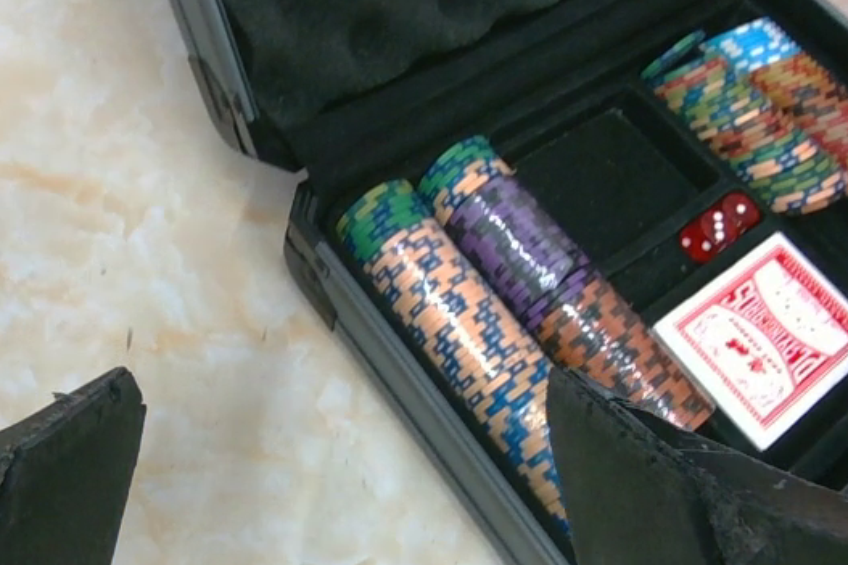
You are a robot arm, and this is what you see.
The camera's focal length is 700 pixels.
Operator: From the tips of the fingers, how far is it to the case at (x=399, y=31)?
Robot: 19.8 cm
